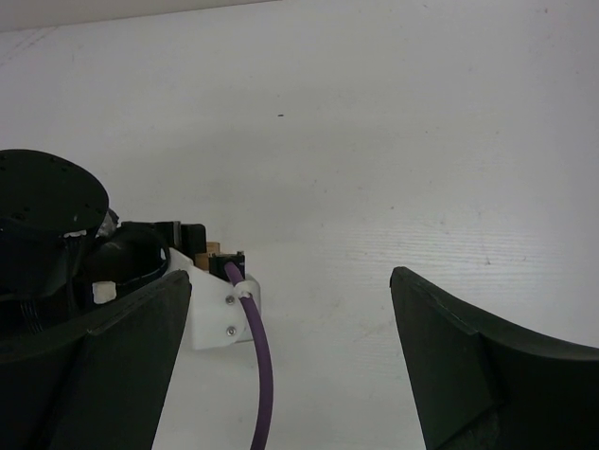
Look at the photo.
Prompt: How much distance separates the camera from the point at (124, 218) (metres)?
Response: approx. 0.52 m

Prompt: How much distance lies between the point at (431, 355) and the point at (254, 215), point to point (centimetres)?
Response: approx. 40 cm

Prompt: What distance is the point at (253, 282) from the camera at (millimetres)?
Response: approx. 234 mm

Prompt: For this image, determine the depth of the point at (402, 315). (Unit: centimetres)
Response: approx. 13 cm

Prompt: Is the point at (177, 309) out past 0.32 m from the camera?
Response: no

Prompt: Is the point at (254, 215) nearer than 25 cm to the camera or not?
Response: no

